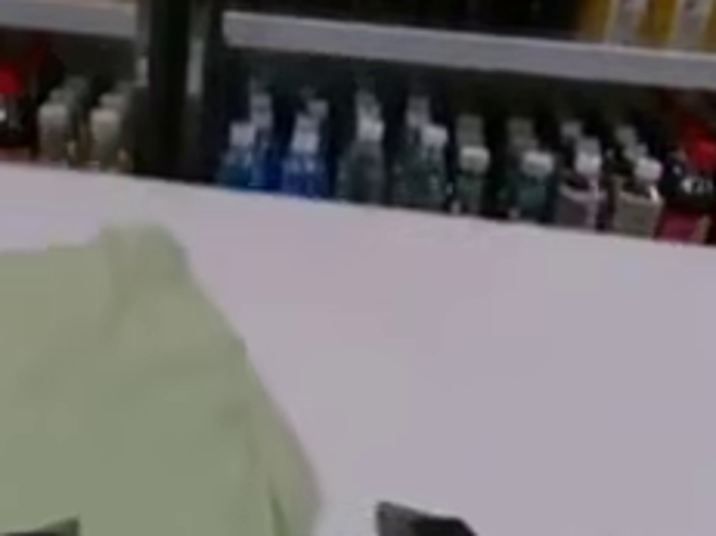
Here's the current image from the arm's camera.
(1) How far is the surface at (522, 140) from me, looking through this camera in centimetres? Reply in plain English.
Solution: In camera coordinates, the surface at (522, 140) has a depth of 141.3 cm.
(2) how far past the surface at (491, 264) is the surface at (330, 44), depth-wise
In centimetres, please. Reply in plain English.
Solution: Measured from the camera, the surface at (330, 44) sits behind the surface at (491, 264) by 69.7 cm.
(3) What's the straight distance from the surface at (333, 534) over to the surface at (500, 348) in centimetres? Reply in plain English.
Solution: The surface at (500, 348) lies at a distance from the surface at (333, 534) of about 15.8 cm.
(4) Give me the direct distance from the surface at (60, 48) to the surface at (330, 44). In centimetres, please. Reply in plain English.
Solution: The distance of the surface at (60, 48) from the surface at (330, 44) is about 45.5 cm.
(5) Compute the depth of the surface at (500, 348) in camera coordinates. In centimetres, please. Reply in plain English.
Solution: The distance from the camera to the surface at (500, 348) comes out to 49.0 cm.
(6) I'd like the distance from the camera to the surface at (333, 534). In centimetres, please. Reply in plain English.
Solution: Relative to the camera, the surface at (333, 534) sits at a depth of 36.3 cm.
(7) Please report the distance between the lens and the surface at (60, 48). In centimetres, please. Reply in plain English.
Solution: The surface at (60, 48) lies at roughly 146.5 cm from the camera.
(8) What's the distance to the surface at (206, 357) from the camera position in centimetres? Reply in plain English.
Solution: From the look of it, the surface at (206, 357) is 43.0 cm from the camera.
